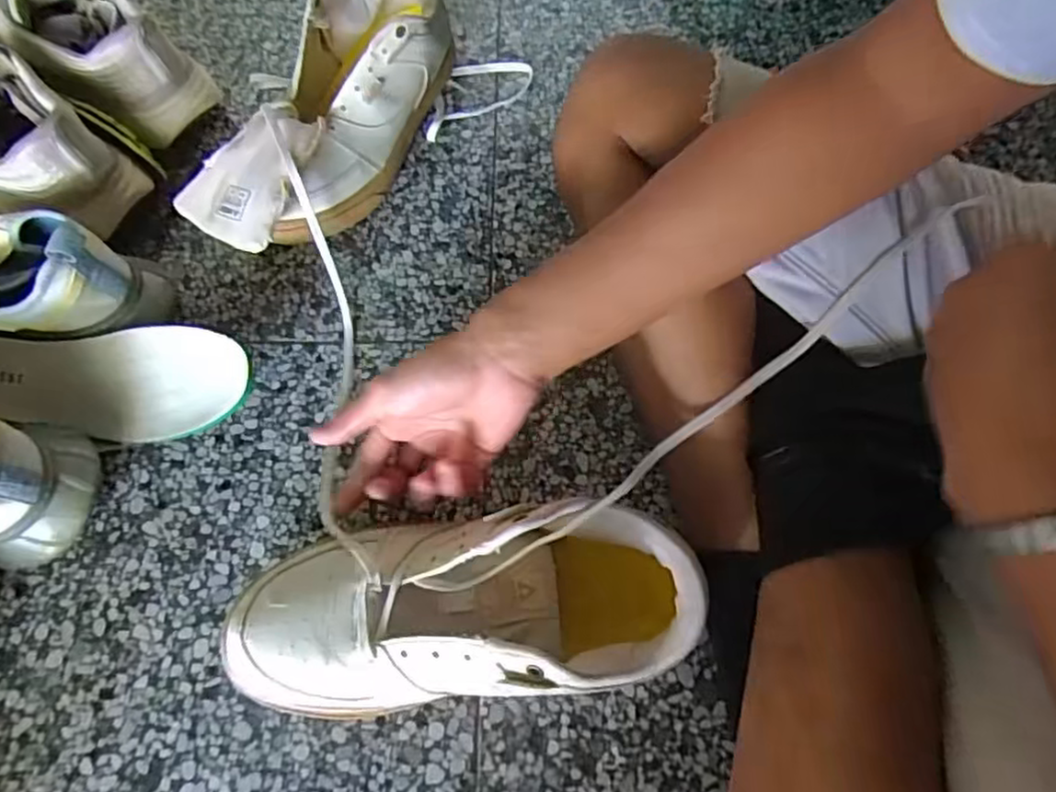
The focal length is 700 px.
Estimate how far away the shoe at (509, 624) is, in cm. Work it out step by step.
Edges: (222, 636), (704, 584)
True size parallel to the image plane ≈ 28.2 cm
Size in pixels = √((704 - 222)² + (636 - 584)²) = 485 px
Distance = focal length × true size / size in pixels = 700 × 28.2 / 485 = 40.7 cm
